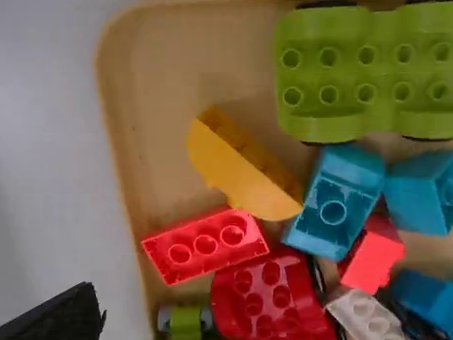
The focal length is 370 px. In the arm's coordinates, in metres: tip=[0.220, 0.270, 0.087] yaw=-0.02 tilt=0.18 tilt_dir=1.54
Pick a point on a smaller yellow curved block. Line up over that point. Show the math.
Smaller yellow curved block: pixel (235, 163)
Going straight down, the gripper lands at: (280, 194)
Error right in the image: about -0.020 m
Error up in the image: about 0.016 m
Image right, in the arm's axes = (cos(yaw), sin(yaw)) = (cos(-0.02), sin(-0.02)) = (1.000, -0.020)
Image up, in the arm's axes = (-sin(yaw), cos(yaw)) = (0.020, 1.000)
Move = error right * image right + error up * image up = -0.020 * (1.000, -0.020) + 0.016 * (0.020, 1.000) = (-0.020, 0.016) m
Target = tip + move = (0.220, 0.270) + (-0.020, 0.016) = (0.200, 0.286) m
Length of the move = sqrt((-0.020)^2 + 0.016^2) = 0.026 m
Lined up already (within 0.02 m)? 0.026 >= 0.02, so no
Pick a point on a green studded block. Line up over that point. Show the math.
Green studded block: pixel (407, 70)
Going straight down, the gripper lands at: (280, 194)
Error right in the image: about 0.056 m
Error up in the image: about 0.055 m
Image right, in the arm's axes = (cos(yaw), sin(yaw)) = (cos(-0.02), sin(-0.02)) = (1.000, -0.020)
Image up, in the arm's axes = (-sin(yaw), cos(yaw)) = (0.020, 1.000)
Move = error right * image right + error up * image up = 0.056 * (1.000, -0.020) + 0.055 * (0.020, 1.000) = (0.057, 0.054) m
Target = tip + move = (0.220, 0.270) + (0.057, 0.054) = (0.277, 0.324) m
Length of the move = sqrt(0.057^2 + 0.054^2) = 0.079 m
Lined up already (within 0.02 m)? 0.079 >= 0.02, so no
